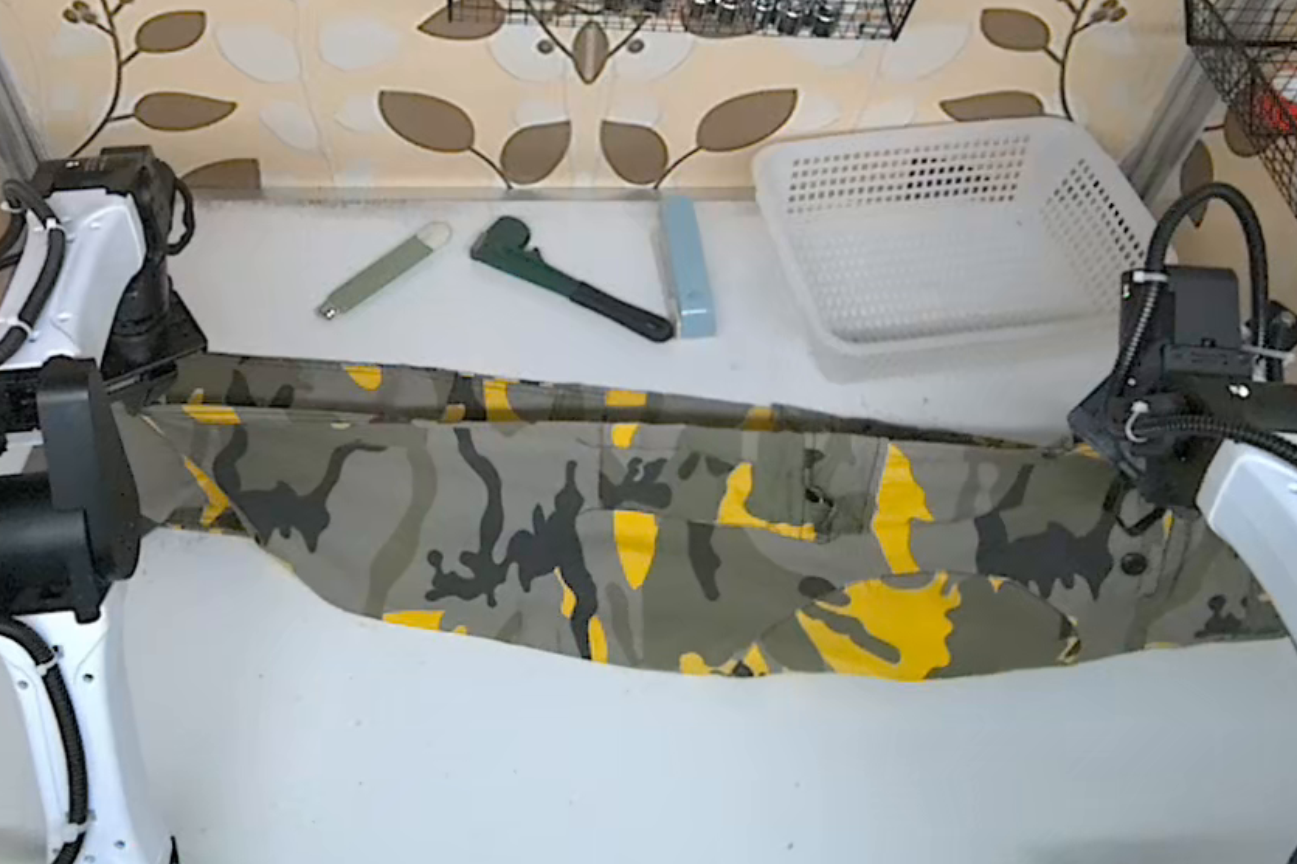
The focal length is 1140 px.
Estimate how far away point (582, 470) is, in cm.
93.0
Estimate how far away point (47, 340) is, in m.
0.611
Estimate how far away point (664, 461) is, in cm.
90.8
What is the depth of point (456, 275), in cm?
116.9
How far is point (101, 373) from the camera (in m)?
0.872
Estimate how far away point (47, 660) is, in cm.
59.8
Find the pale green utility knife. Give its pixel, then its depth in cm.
(380, 272), 116.4 cm
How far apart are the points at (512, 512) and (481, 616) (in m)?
0.088
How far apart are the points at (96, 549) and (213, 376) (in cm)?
50.5
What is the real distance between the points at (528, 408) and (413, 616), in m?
0.227
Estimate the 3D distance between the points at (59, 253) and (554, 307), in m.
0.561
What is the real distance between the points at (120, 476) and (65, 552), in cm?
5.4
